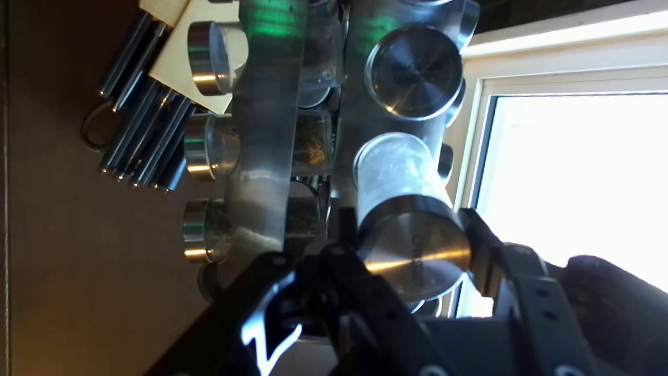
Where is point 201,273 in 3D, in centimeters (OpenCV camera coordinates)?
(-9.4, 5.9, 26.5)

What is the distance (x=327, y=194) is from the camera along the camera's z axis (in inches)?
10.44

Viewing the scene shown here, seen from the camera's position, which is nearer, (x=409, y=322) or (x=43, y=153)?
(x=409, y=322)

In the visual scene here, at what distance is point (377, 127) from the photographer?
0.222m

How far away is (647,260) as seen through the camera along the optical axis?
463 mm

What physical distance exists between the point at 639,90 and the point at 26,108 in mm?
737

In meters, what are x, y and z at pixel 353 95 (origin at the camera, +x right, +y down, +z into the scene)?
(0.009, -0.056, 0.229)

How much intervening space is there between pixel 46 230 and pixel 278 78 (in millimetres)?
480

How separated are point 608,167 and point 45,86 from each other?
0.724 metres

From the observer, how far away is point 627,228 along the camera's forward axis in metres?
0.483

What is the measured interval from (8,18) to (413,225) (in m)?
0.554

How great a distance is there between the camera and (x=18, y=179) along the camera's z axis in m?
0.490

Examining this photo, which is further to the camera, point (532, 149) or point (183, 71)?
point (532, 149)

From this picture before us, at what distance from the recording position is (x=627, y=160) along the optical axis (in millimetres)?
481

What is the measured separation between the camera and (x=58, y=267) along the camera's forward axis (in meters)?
0.535

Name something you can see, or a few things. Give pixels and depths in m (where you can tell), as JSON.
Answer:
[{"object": "clear spice bottle", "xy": [417, 250]}, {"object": "tall spice rack", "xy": [266, 131], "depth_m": 0.226}]

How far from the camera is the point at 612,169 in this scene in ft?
1.631

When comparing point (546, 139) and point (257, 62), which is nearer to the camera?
point (257, 62)
